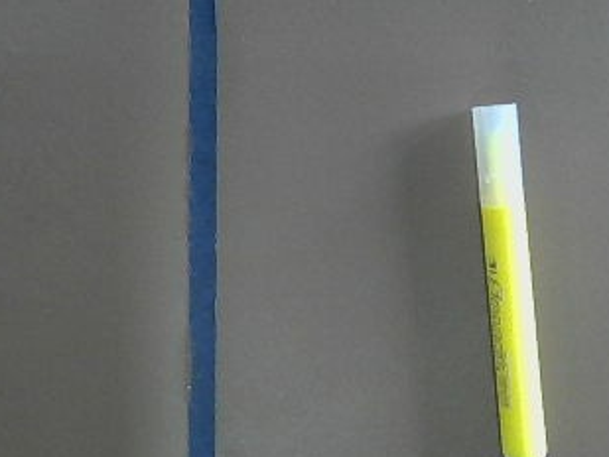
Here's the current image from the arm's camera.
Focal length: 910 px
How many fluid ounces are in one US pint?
There are 16 US fluid ounces in one US pint.

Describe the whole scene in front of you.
I see a plain grey surface with a dark blue stripe running from top to bottom on the left. On the right lies a yellow highlighter with a translucent, whitish end and some dark printing along its side. Its lower end runs out of view.

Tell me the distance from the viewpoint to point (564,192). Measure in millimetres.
About 330 mm.

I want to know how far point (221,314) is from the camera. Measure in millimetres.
336 mm, roughly.

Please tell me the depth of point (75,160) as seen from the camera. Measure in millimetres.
Maybe 328 mm.

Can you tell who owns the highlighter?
No, I can't tell that.

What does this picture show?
It shows a yellow highlighter on a grey surface, to the right of a dark blue stripe.

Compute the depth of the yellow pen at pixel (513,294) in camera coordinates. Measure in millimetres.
Estimated at 325 mm.

